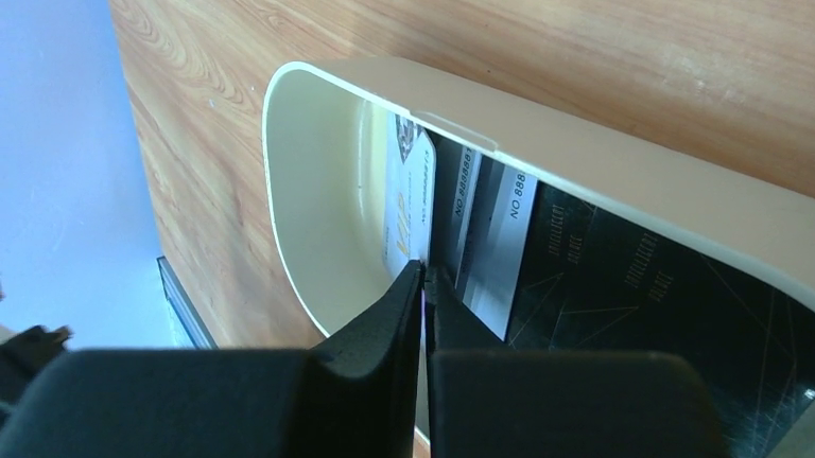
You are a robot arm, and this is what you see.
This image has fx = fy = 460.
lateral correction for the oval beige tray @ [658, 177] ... 5 centimeters to the right
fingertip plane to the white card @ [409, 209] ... 2 centimeters
